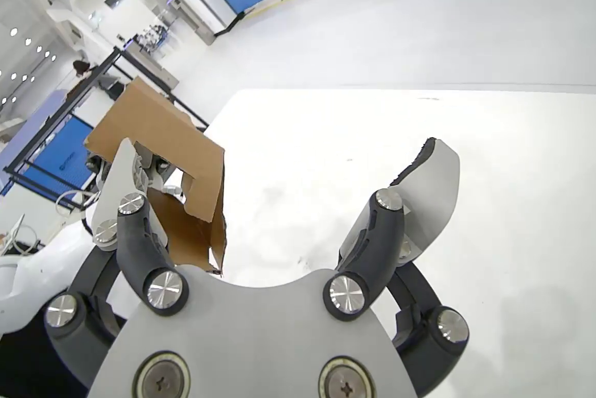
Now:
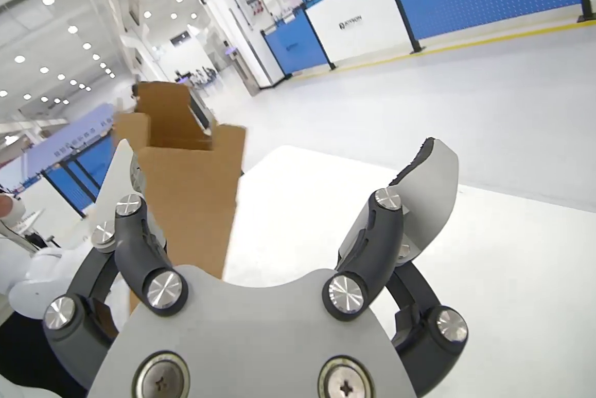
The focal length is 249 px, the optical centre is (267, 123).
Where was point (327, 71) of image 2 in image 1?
[279, 1]
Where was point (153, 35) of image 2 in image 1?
[83, 1]
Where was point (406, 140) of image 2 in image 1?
[370, 56]
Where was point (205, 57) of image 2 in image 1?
[149, 14]
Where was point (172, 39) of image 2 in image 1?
[107, 1]
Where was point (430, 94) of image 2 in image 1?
[388, 3]
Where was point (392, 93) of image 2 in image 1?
[351, 10]
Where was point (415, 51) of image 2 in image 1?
out of view
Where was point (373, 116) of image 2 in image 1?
[335, 39]
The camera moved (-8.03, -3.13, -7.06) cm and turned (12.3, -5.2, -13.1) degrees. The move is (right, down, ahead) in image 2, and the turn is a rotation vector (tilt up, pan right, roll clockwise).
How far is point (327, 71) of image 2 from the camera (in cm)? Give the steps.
In image 1: (279, 1)
Lens distortion: small
With the camera's turn undone = (279, 1) rotated by (-12.3, 5.2, 13.1) degrees = (320, 68)
Parallax in x = 320 - 327 = -7 px, too small to triangulate
Depth by eye ≈ 410.2 cm
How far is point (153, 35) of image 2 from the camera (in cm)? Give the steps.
In image 1: (83, 1)
Lens distortion: small
With the camera's turn undone = (83, 1) rotated by (-12.3, 5.2, 13.1) degrees = (151, 36)
Parallax in x = 151 - 153 = -2 px, too small to triangulate
Depth by eye ≈ 562.5 cm
